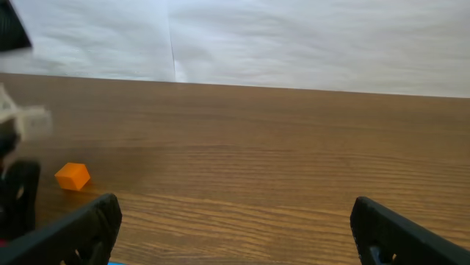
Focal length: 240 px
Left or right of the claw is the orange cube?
Left.
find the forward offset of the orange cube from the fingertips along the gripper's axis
17.7 cm.
